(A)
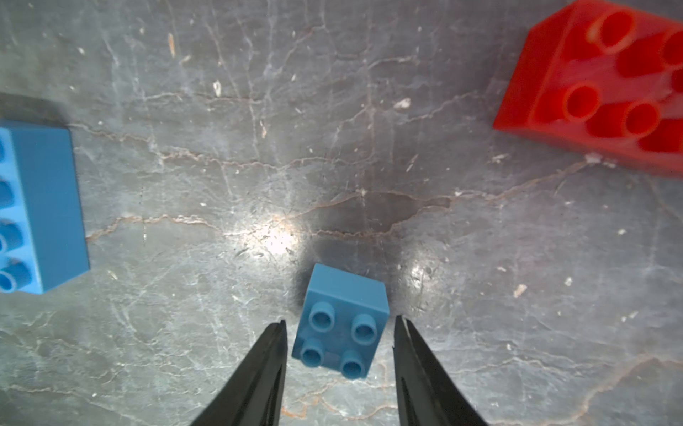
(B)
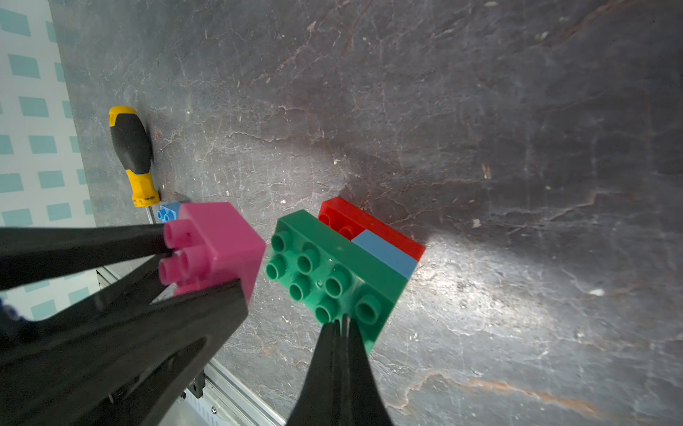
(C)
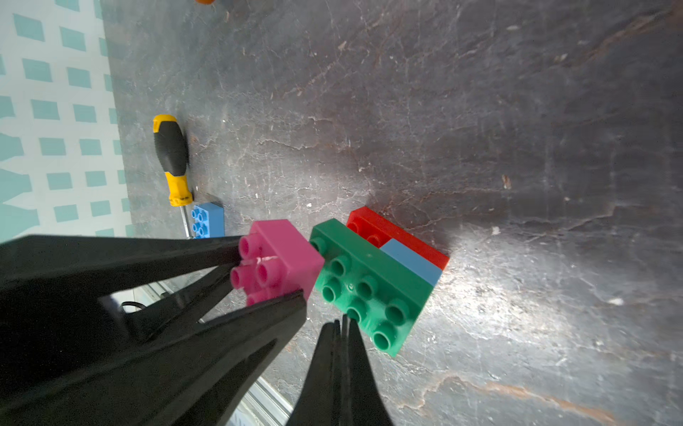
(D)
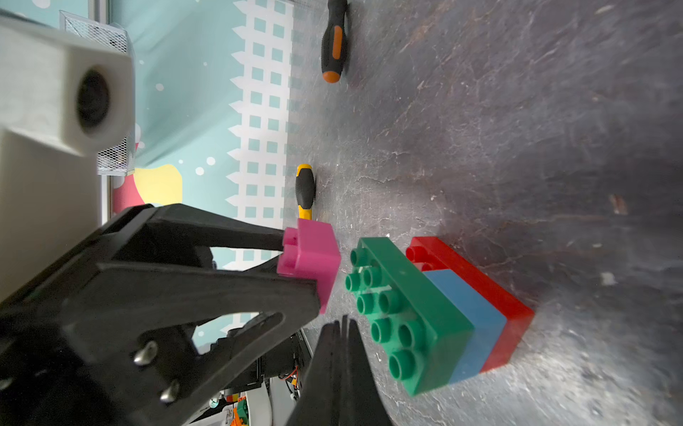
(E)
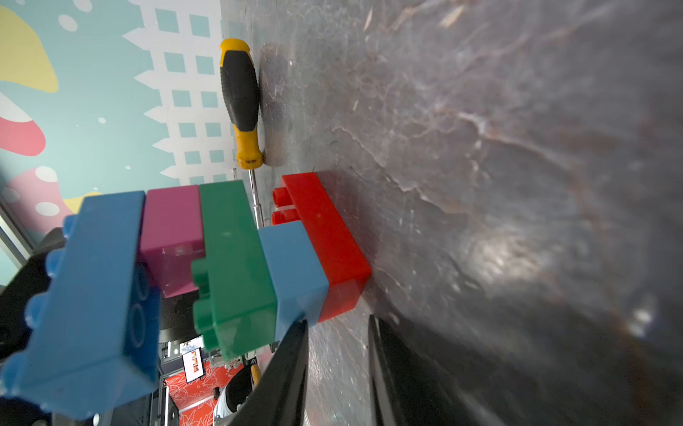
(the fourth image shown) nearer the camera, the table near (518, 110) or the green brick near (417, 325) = green brick
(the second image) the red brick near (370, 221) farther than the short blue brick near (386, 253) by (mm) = 26
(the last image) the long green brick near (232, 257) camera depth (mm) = 88
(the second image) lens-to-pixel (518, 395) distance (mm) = 128
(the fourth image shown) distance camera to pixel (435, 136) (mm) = 162
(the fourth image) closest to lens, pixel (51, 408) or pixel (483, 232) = pixel (51, 408)
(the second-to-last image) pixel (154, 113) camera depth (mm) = 584
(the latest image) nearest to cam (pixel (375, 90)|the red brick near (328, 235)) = pixel (375, 90)
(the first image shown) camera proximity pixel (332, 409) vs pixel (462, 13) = pixel (462, 13)
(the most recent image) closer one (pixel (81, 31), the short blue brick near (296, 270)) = short blue brick near (296, 270)
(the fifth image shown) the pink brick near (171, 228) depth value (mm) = 93
